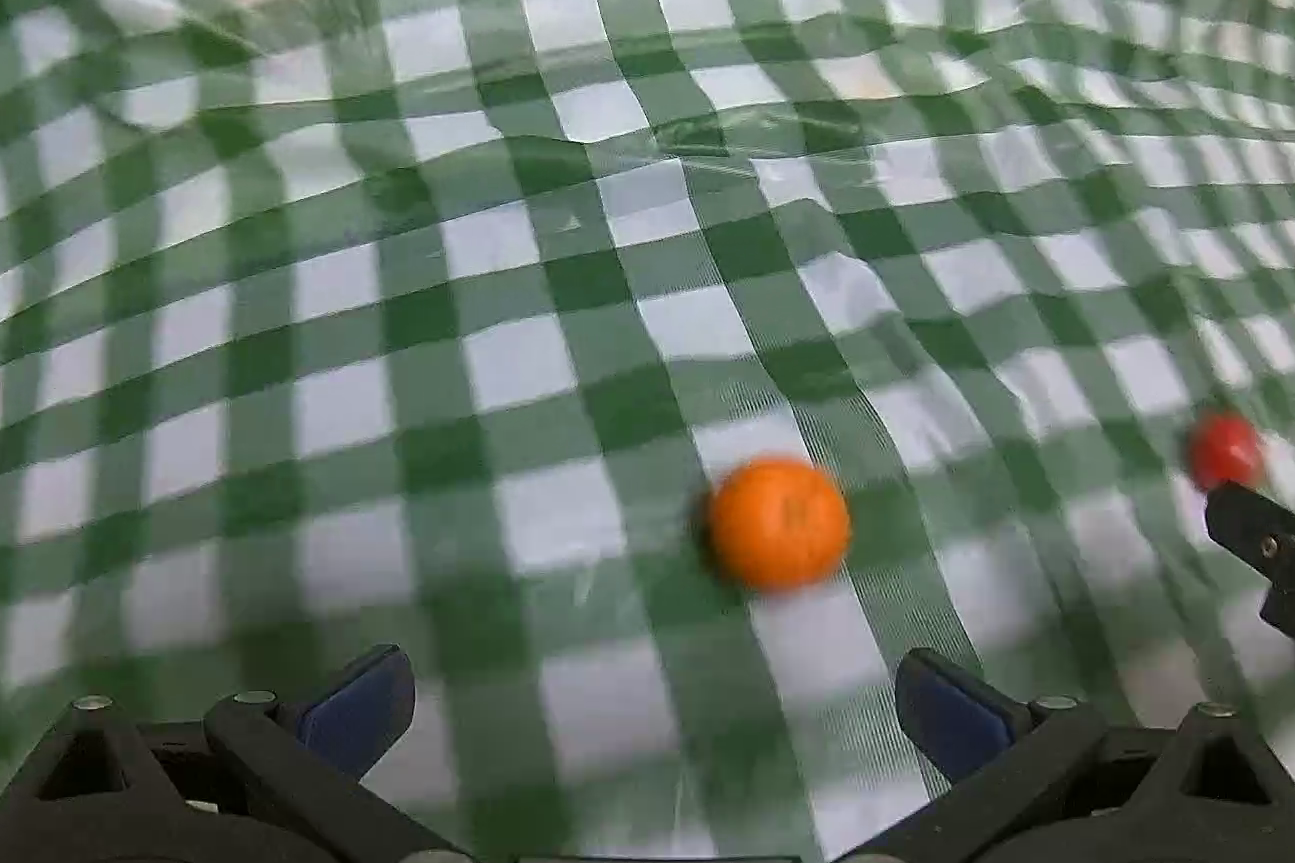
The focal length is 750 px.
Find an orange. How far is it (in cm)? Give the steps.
Pixel: (777, 521)
Edges: (710, 536), (846, 508)
Span in the image = √((846 - 710)² + (536 - 508)²) = 139 px
Real span ≈ 3.8 cm
Distance from the camera = focal length · real span / span in the image = 750 · 3.8 / 139 = 20.5 cm
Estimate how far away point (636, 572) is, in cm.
20.6
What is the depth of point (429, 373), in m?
0.234
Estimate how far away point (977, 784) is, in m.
0.072
